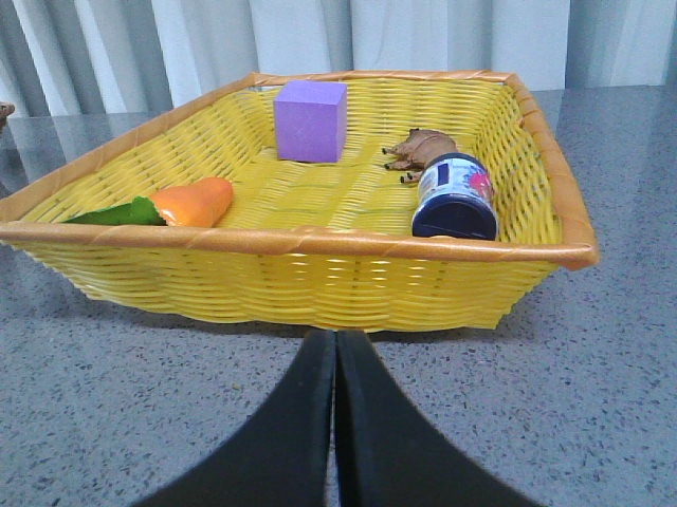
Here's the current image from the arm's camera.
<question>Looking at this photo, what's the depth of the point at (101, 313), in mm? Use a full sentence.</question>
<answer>Looking through the camera, the point at (101, 313) is about 308 millimeters away.</answer>
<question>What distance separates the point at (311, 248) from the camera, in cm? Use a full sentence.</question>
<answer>Along the camera's viewing axis, the point at (311, 248) is 21.5 centimeters out.</answer>
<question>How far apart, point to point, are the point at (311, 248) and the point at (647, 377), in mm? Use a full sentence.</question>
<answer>Measured point to point, the point at (311, 248) and the point at (647, 377) are 166 millimeters apart.</answer>
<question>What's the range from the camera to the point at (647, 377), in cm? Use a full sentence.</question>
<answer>The estimated depth of the point at (647, 377) from the camera is 24.0 centimeters.</answer>
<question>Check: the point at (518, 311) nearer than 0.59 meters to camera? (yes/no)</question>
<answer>yes</answer>
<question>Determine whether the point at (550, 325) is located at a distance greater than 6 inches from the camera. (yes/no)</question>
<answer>yes</answer>
